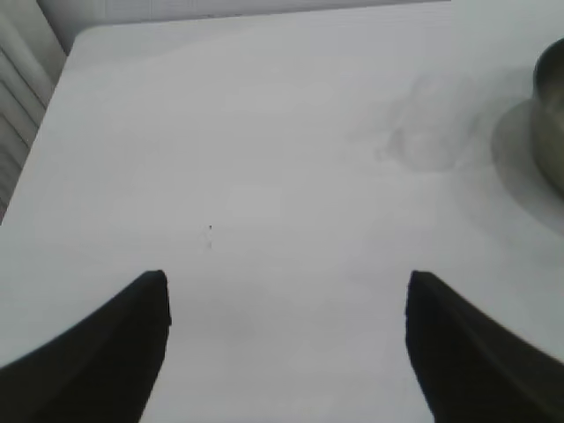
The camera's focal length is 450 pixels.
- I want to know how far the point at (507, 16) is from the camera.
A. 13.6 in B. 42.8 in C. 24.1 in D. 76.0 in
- C.
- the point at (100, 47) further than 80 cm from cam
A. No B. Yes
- A.
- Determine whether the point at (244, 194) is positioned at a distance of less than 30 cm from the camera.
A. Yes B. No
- B.
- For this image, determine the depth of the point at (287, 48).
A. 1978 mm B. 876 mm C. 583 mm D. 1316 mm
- C.
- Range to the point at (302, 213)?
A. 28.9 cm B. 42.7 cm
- B.
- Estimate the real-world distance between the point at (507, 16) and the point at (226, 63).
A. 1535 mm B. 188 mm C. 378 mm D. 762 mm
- C.
